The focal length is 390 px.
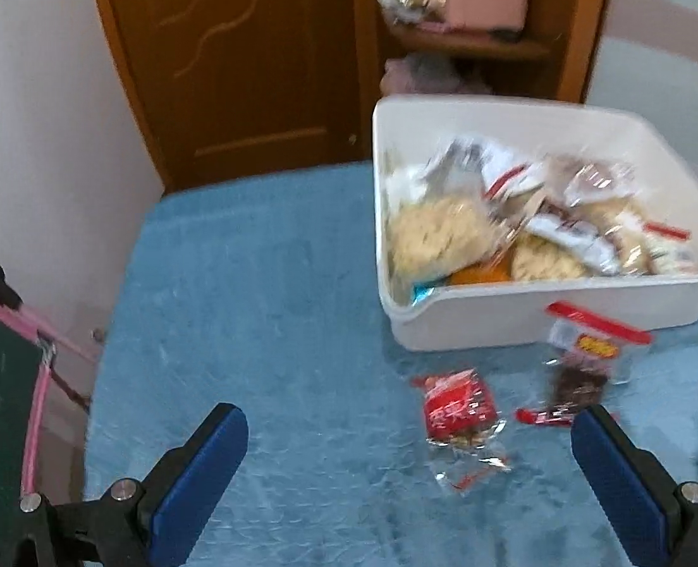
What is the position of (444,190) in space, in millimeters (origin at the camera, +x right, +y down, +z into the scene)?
(81, -81, 323)

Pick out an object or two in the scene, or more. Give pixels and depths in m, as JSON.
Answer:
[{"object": "blue table cover", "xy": [281, 311], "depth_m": 0.321}, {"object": "white bin", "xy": [539, 322], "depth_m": 0.242}]

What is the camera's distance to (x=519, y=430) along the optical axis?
0.236 m

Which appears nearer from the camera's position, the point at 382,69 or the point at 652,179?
the point at 652,179

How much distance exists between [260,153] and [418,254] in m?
1.308

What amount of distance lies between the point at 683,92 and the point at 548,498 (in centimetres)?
91.7

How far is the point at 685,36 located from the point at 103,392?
1.096 meters

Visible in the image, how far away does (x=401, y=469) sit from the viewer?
0.232m

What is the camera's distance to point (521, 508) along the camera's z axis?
0.202 metres

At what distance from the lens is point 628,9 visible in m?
0.441

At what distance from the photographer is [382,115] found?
1.173 ft

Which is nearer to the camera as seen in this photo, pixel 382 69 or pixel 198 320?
pixel 198 320

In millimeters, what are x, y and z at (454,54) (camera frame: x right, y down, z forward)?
(185, -439, 628)

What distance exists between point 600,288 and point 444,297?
10.2 cm

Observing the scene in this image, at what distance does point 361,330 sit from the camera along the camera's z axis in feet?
0.989

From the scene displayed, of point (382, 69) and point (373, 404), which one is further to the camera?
point (382, 69)

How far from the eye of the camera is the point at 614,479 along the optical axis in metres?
0.068

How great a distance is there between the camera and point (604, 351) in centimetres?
21.1
